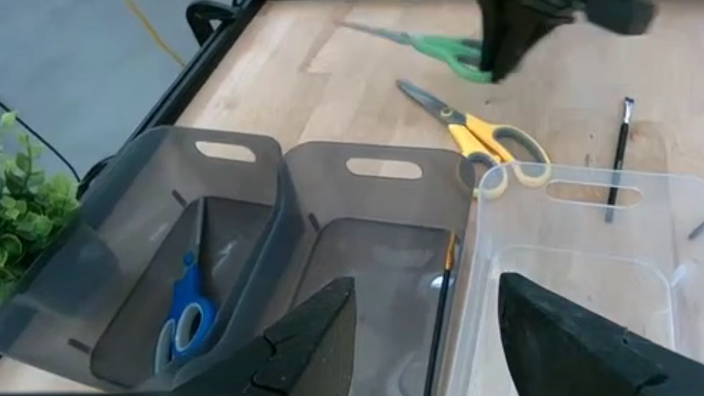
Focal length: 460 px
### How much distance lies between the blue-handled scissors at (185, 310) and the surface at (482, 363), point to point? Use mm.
The Euclidean distance from the blue-handled scissors at (185, 310) to the surface at (482, 363) measures 205 mm.

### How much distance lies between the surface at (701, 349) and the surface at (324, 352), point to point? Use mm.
The Euclidean distance from the surface at (701, 349) to the surface at (324, 352) measures 299 mm.

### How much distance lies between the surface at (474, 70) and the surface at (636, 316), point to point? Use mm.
The Euclidean distance from the surface at (474, 70) to the surface at (636, 316) measures 280 mm.

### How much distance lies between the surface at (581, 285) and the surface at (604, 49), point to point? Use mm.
The Euclidean distance from the surface at (581, 285) to the surface at (604, 49) measures 273 mm.

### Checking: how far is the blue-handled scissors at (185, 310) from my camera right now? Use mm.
The blue-handled scissors at (185, 310) sits 327 mm from the camera.

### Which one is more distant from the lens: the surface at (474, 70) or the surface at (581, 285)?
In this photo, of the surface at (474, 70) and the surface at (581, 285), the more distant one is the surface at (474, 70).

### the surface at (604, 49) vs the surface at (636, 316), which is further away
As for the surface at (604, 49) and the surface at (636, 316), the farther away is the surface at (604, 49).

